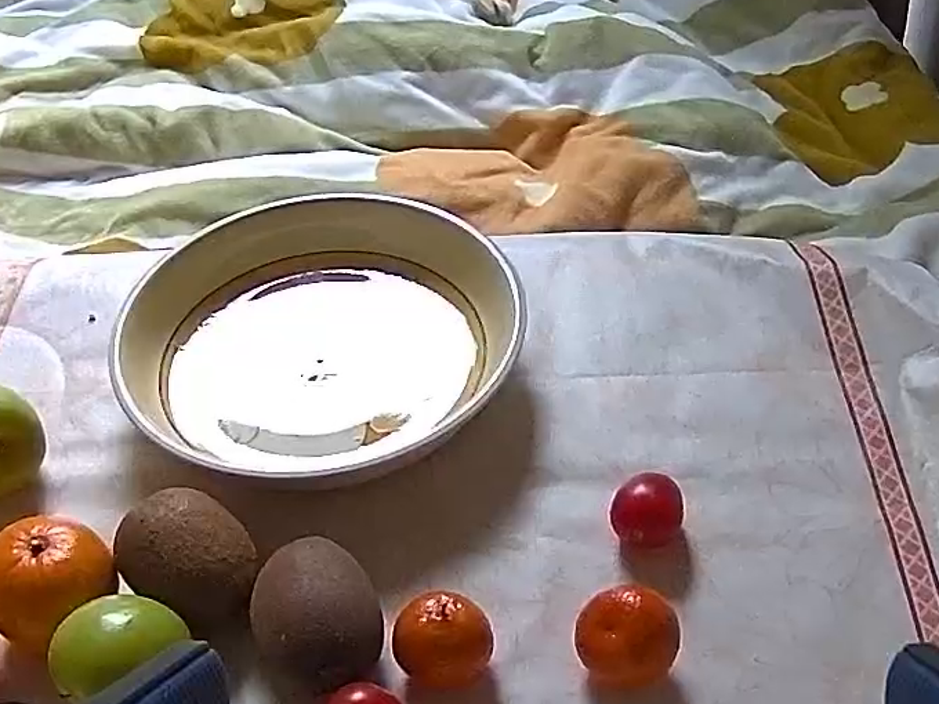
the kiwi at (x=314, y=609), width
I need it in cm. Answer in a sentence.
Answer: For the kiwi at (x=314, y=609), the width is 5.0 cm.
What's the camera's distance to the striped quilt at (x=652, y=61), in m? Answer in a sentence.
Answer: The depth of the striped quilt at (x=652, y=61) is 1.017 m.
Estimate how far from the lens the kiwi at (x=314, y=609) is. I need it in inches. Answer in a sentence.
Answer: The kiwi at (x=314, y=609) lies at roughly 14.7 in from the camera.
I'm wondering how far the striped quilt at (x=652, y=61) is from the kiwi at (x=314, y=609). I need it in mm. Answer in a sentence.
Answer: The direct distance between the kiwi at (x=314, y=609) and the striped quilt at (x=652, y=61) works out to 800 mm.
